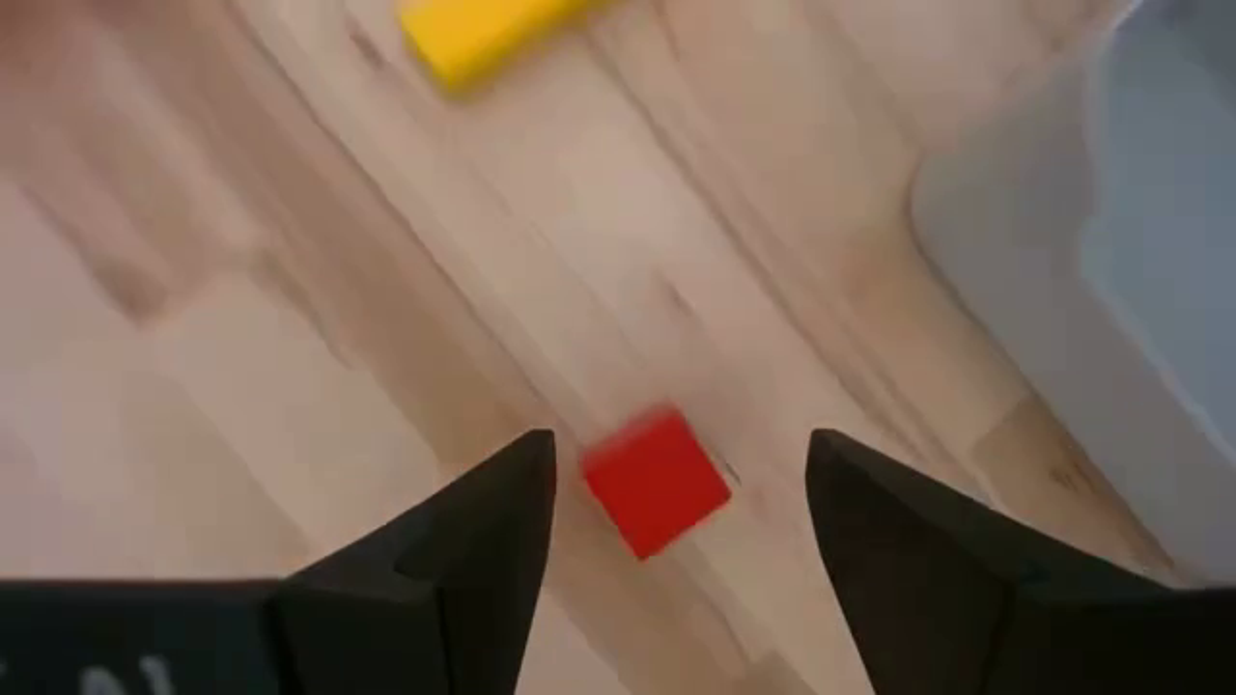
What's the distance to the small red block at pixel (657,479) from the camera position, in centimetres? about 17.2 cm
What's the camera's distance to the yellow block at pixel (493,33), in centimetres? about 17.3 cm
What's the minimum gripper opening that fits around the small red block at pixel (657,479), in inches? about 1.3 in
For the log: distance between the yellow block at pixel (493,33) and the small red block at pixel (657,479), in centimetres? about 13.1 cm
